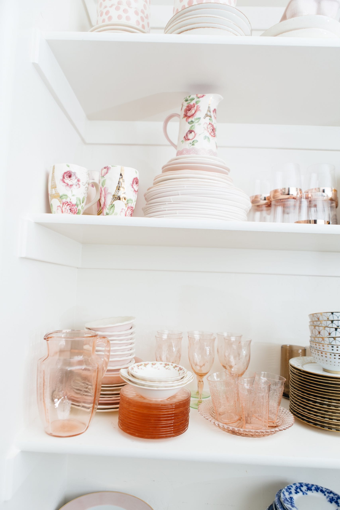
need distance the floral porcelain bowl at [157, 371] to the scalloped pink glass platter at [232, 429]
0.218 meters
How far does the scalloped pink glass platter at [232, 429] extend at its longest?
0.214 meters
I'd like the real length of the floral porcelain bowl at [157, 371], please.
0.140 meters
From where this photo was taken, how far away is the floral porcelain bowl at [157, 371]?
1.026 meters
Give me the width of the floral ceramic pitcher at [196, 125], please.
0.136 meters
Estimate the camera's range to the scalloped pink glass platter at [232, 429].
0.941 meters
